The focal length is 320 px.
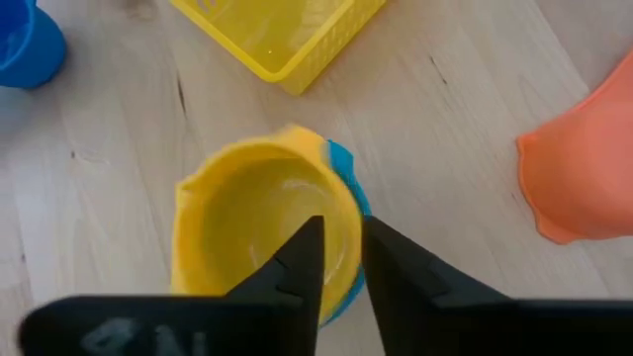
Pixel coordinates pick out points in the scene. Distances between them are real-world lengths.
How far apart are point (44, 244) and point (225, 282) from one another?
0.164 meters

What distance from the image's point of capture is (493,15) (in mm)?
206

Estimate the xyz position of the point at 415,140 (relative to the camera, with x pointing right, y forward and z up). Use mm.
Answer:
(63, 198, 22)

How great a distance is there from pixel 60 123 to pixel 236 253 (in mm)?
186

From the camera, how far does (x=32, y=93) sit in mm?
238

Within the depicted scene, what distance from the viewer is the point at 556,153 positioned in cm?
16.1

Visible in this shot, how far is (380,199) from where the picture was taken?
195 mm

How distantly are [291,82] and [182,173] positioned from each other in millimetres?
98

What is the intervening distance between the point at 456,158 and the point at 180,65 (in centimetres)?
19.7

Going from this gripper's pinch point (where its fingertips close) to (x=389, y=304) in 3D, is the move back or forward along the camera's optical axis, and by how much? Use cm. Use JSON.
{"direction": "back", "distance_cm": 3.3}

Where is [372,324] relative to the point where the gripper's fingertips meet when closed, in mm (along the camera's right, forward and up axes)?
(22, 73, -67)

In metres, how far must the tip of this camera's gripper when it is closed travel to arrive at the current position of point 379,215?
0.089

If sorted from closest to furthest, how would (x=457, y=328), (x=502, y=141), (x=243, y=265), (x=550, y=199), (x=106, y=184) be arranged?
(x=457, y=328), (x=243, y=265), (x=550, y=199), (x=502, y=141), (x=106, y=184)

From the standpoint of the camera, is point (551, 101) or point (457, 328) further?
point (551, 101)

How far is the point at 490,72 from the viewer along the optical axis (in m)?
0.200

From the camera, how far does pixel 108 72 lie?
0.767ft

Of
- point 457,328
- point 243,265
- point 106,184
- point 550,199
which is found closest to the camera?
point 457,328

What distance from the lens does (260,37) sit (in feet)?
0.724

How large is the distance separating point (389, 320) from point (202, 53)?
0.217m

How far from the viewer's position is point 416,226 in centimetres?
18.9

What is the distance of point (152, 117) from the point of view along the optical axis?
0.223 metres

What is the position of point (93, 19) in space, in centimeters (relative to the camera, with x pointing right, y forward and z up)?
(-17.0, 24.4, 12.1)

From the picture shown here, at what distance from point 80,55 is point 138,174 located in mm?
109

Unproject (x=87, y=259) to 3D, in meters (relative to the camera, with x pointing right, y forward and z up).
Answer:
(-0.151, 0.210, -0.055)

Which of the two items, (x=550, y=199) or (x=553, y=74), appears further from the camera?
(x=553, y=74)

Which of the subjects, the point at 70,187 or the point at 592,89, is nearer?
the point at 592,89

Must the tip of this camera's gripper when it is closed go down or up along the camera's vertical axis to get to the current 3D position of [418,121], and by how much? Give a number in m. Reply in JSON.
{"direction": "up", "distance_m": 0.053}
